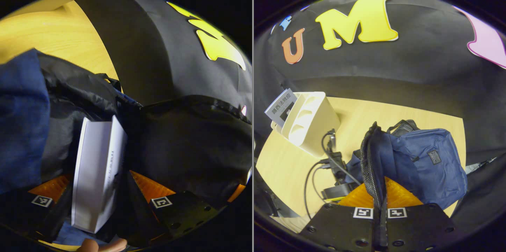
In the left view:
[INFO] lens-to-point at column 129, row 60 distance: 30.9 centimeters
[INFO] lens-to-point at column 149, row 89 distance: 38.9 centimeters
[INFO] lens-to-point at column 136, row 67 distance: 32.6 centimeters
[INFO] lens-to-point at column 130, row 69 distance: 33.9 centimeters
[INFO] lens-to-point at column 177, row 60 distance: 25.4 centimeters
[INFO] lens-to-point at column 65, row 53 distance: 16.3 centimeters
